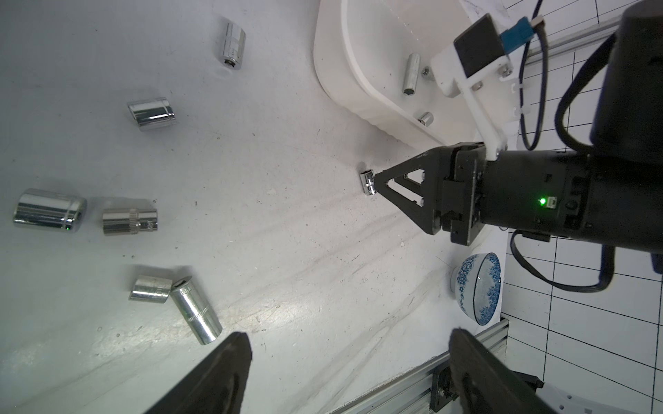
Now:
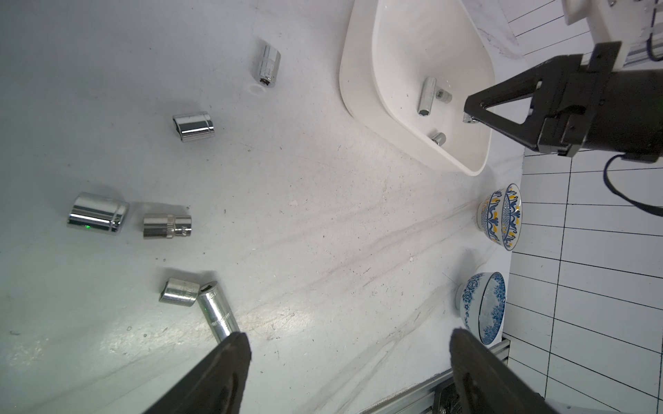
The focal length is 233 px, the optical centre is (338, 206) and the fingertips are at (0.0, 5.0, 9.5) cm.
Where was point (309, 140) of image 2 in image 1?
[285, 125]
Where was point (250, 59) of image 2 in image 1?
[212, 39]
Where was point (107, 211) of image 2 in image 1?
[59, 207]
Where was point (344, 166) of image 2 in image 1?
[325, 151]
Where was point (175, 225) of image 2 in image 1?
[139, 220]
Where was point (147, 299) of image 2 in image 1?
[116, 298]
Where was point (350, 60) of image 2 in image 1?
[323, 39]
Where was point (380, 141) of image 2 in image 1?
[363, 124]
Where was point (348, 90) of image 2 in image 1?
[324, 70]
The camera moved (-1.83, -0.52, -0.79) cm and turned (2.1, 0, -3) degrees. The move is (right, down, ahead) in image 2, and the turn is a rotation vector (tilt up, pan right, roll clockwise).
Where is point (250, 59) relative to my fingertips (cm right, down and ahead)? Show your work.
Same point in image 1: (212, 39)
Lens distortion: small
Without the rotation = (212, 39) rotated by (-2.1, 0, 3) degrees = (224, 45)
Disparity in x = 224 - 250 = -26 px
Pixels from centre = 224 - 338 = -114 px
Depth = (focal length * move right - pixels from centre * move ahead) / disparity = (233 * (-1.83) - (-114) * (-0.79)) / (-26) = (-426.39 - 90.06) / (-26) = -516.45 / (-26) = 19.9 cm
Right of the camera: about -7.6 cm
Down from the camera: about -11.8 cm
Offset = (right, down, depth) - fingertips = (-7.6, -11.8, 19.9) - (0.0, 5.0, 9.5) = (-7.6, -16.8, 10.4) cm
Would closing now pinch that exact spot? no
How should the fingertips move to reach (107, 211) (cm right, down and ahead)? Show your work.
Same point in image 1: (59, 207)
Lens distortion: small
Without the rotation = (59, 207) rotated by (-2.1, 0, 3) degrees = (59, 201)
Disparity in x = 59 - 107 = -48 px
Pixels from centre = 59 - 338 = -279 px
Depth = (focal length * move right - pixels from centre * move ahead) / disparity = (233 * (-1.83) - (-279) * (-0.79)) / (-48) = (-426.39 - 220.41) / (-48) = -646.8 / (-48) = 13.5 cm
Right of the camera = (x - centre x) * depth / focal length = (107 - 338) * 13.5 / 233 = -13.4 cm
Down from the camera = (y - centre y) * depth / focal length = (211 - 206) * 13.5 / 233 = 0.3 cm
Offset = (right, down, depth) - fingertips = (-13.4, 0.3, 13.5) - (0.0, 5.0, 9.5) = (-13.4, -4.7, 4.0) cm
Would closing now pinch that exact spot? no
